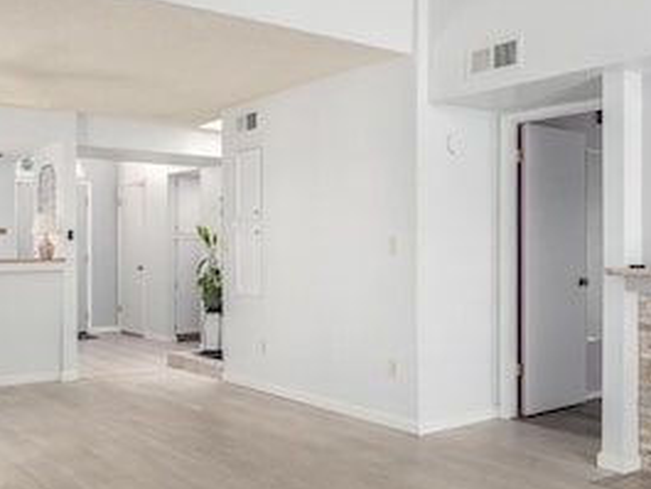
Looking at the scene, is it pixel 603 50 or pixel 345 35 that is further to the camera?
pixel 345 35

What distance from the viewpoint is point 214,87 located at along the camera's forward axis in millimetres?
6149

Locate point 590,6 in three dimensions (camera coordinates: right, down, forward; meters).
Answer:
(1.44, -1.30, 4.12)

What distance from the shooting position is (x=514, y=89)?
469cm

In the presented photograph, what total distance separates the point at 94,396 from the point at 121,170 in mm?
5480

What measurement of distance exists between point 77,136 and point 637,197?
17.2 feet

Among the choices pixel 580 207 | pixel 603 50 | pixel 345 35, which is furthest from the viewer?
pixel 580 207

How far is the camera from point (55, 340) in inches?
278

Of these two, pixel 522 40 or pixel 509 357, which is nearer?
pixel 522 40

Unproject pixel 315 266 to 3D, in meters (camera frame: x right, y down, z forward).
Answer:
(-0.07, 0.17, 5.94)

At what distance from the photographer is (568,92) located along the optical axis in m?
4.82

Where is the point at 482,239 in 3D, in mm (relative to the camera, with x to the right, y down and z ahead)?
(1128, -37, 5451)

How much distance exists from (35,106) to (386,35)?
3.59 m

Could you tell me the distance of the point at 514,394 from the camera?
5.50m

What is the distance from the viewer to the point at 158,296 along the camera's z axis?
1013cm

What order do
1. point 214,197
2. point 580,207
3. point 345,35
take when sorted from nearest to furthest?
point 345,35 → point 580,207 → point 214,197

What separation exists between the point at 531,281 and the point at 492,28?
6.16ft

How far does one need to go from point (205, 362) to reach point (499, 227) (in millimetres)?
3283

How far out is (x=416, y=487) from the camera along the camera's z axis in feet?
12.8

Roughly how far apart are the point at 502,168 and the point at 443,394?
5.52 ft

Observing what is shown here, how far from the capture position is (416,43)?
16.8ft

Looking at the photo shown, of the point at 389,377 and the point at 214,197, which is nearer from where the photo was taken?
the point at 389,377

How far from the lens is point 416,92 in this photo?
5080 millimetres
